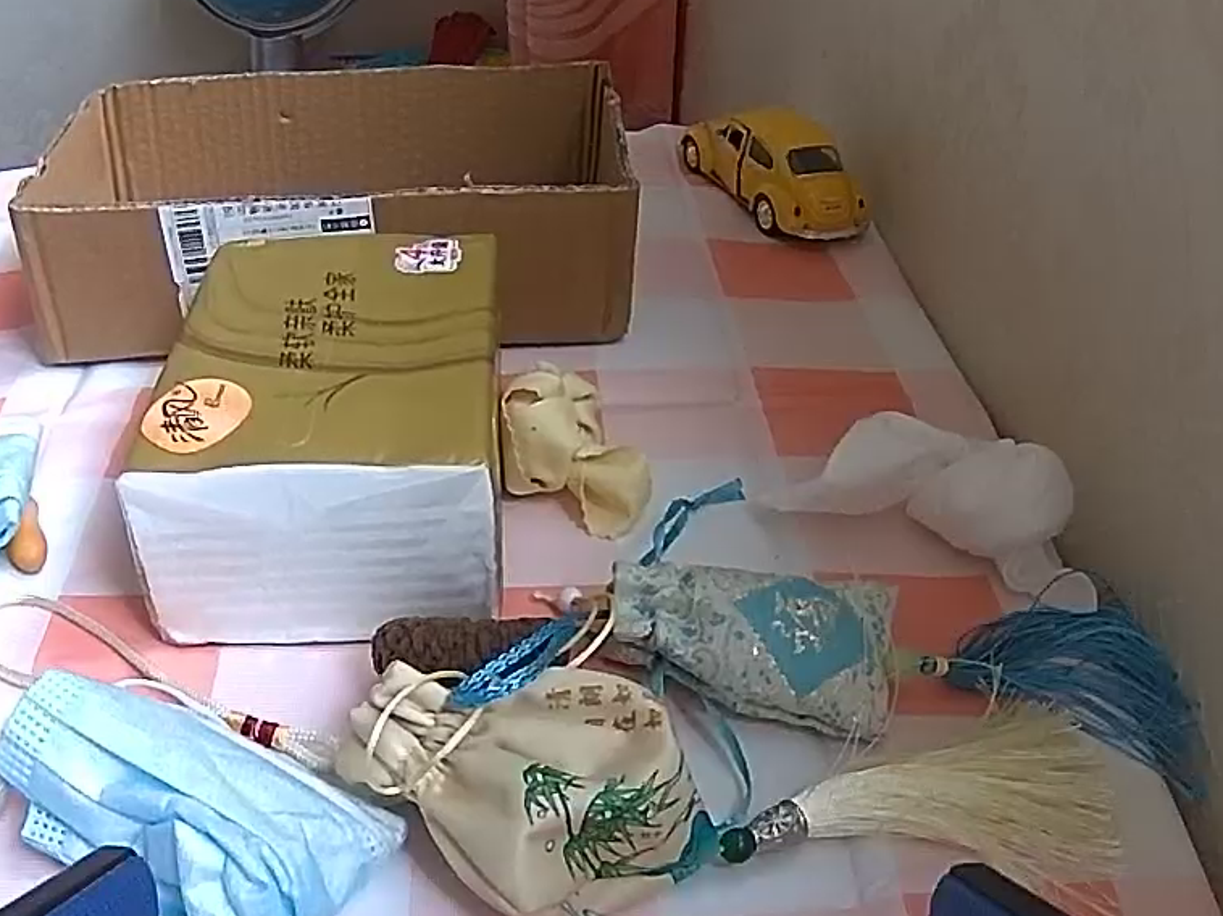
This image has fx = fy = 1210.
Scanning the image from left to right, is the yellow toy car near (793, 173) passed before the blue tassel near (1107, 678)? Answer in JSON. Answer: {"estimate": "yes"}
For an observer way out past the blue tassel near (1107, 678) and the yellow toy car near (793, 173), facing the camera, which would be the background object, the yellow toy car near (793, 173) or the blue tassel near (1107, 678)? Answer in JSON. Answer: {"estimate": "the blue tassel"}
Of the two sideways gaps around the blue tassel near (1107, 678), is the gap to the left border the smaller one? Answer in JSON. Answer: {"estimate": "no"}
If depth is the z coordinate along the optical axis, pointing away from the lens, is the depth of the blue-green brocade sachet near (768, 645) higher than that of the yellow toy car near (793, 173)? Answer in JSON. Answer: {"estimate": "no"}
